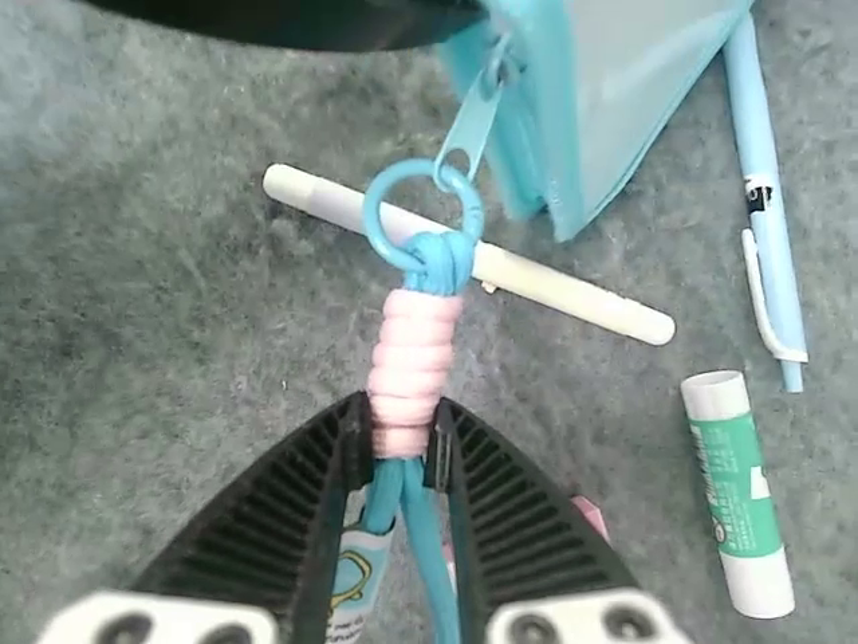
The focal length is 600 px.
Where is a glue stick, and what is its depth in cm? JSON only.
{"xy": [716, 399], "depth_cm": 19.7}
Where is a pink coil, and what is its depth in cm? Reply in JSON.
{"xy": [412, 354], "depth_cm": 12.9}
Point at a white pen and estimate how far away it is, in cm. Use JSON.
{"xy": [326, 200], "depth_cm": 18.9}
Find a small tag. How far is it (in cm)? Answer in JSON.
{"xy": [362, 562], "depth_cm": 13.7}
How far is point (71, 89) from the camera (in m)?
0.186
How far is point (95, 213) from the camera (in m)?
0.187
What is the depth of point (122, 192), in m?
0.188
